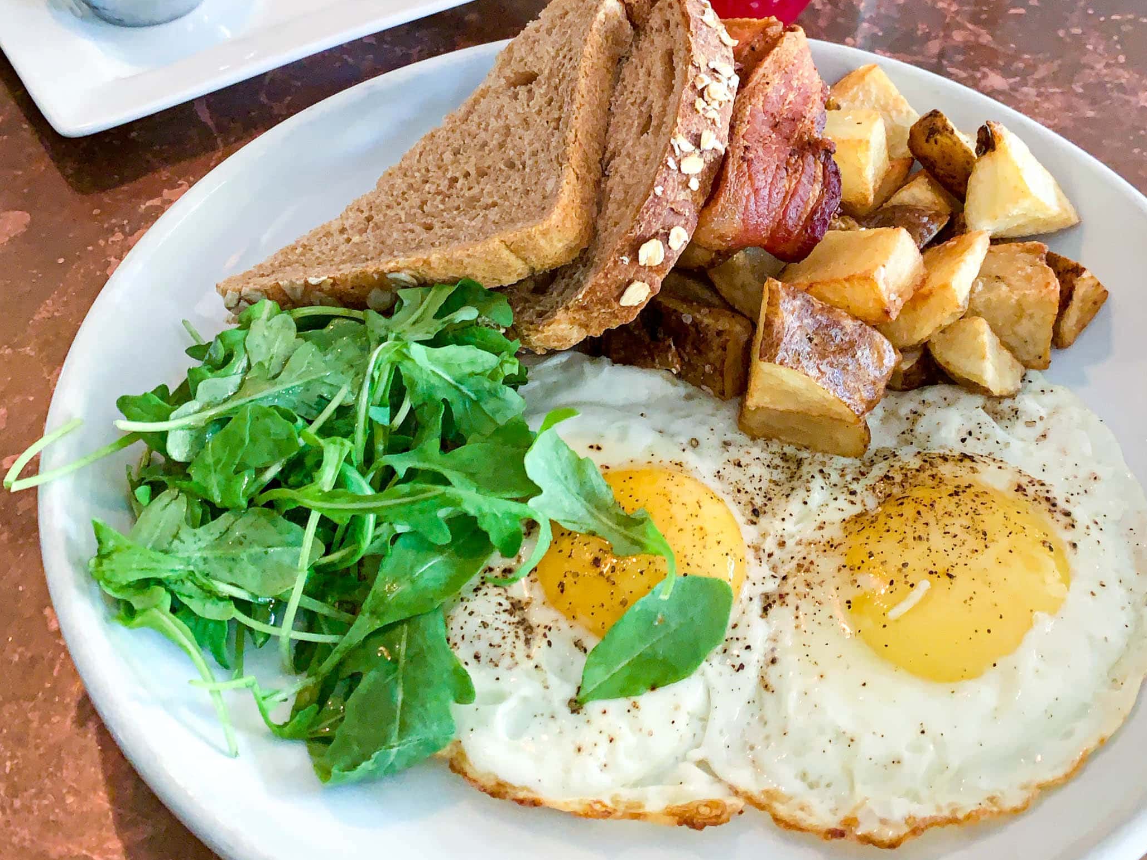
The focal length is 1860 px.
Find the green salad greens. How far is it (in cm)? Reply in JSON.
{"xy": [362, 520], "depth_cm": 41.0}
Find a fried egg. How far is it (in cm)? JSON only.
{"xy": [834, 615], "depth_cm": 41.5}
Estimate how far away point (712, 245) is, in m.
0.455
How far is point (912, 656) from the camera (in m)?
0.408
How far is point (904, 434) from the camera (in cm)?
45.1
